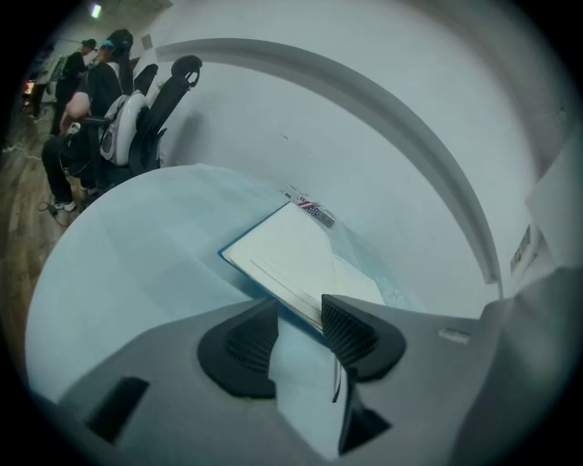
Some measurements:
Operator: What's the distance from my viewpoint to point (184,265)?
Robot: roughly 0.109 m
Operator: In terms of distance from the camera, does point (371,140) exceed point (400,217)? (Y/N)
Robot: N
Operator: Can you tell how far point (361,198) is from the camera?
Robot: roughly 0.761 m
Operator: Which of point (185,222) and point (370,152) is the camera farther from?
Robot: point (370,152)
